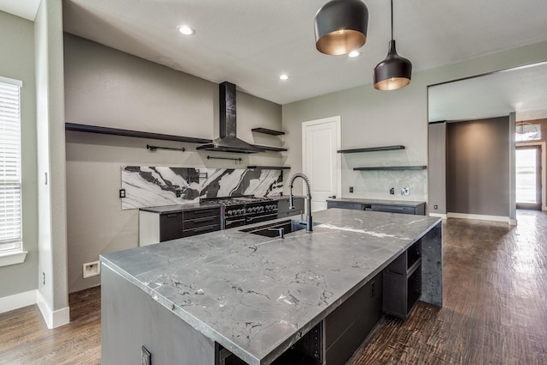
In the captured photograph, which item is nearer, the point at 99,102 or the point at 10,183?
the point at 10,183

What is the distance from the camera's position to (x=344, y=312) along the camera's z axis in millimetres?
1600

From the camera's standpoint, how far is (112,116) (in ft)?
10.2

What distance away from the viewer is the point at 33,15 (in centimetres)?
252

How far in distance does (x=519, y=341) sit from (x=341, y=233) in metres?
1.60

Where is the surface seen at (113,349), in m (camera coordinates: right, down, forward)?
(-0.78, 0.82, 1.28)

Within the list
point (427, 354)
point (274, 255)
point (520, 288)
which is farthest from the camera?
point (520, 288)

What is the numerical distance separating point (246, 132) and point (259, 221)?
175 centimetres

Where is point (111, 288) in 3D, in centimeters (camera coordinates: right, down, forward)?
(-80, 52, 129)

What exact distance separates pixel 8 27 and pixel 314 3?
2888 mm

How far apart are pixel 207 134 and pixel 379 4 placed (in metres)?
2.82

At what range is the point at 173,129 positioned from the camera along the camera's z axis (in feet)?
12.2

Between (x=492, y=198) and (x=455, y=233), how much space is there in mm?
2547

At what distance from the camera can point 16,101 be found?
2.53m

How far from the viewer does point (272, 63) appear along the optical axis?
11.6 ft

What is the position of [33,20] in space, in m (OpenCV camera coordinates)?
(-2.39, -1.61, 2.59)

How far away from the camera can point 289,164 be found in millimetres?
5452

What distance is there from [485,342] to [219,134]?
3951 millimetres

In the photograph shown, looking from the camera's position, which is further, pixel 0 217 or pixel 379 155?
pixel 379 155

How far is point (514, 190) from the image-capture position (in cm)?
650

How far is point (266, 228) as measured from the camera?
2057mm

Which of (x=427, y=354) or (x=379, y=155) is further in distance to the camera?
(x=379, y=155)

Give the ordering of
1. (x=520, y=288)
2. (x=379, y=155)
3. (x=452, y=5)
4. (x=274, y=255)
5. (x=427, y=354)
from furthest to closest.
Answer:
1. (x=379, y=155)
2. (x=520, y=288)
3. (x=452, y=5)
4. (x=427, y=354)
5. (x=274, y=255)
